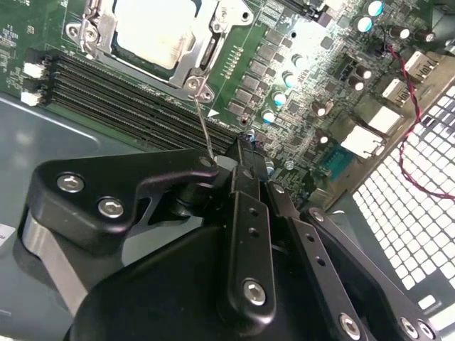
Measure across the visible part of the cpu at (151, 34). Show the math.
Real size: about 4.5 cm
Edge pixels: (117, 34), (190, 34)
Apparent size = 190 - 117 = 73 px
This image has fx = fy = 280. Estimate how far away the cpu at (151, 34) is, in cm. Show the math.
Depth = focal length * real size / apparent size = 280 * 4.5 / 73 = 17.3 cm
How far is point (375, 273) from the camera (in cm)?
9.4
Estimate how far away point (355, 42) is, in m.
0.177
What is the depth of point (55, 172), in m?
0.070
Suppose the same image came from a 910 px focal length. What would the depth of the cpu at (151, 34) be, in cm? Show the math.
Depth = focal length * real size / apparent size = 910 * 4.5 / 73 = 56.1 cm
